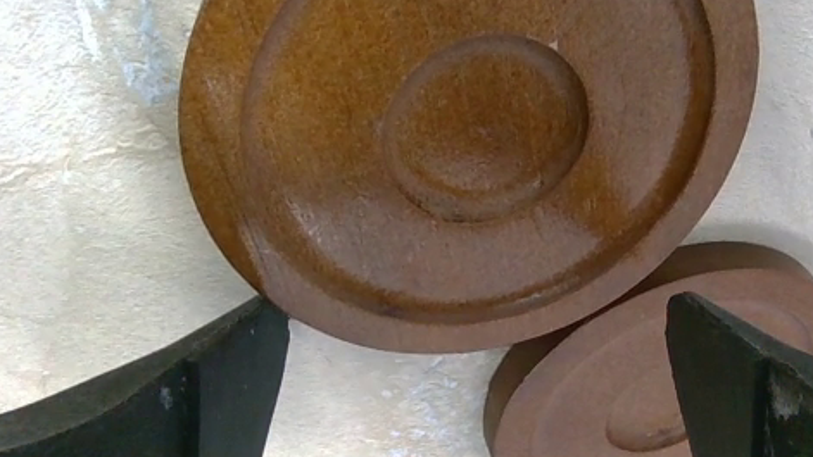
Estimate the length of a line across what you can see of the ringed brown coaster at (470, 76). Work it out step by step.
True size ≈ 10.4 cm
Edge pixels: (182, 81), (753, 81)
Size in the image = 753 - 182 = 571 px
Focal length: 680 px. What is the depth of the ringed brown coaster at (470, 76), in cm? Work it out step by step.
Distance = focal length × true size / size in the image = 680 × 10.4 / 571 = 12.4 cm
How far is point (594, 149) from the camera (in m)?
0.137
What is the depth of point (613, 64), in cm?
12.6
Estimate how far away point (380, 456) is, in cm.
19.3
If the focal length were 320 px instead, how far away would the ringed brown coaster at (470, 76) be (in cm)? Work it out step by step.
Distance = focal length × true size / size in the image = 320 × 10.4 / 571 = 5.8 cm
